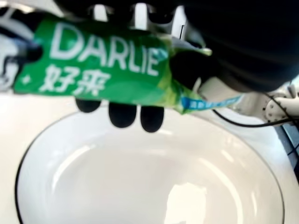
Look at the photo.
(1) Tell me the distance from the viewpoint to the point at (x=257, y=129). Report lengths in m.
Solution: About 0.304 m.
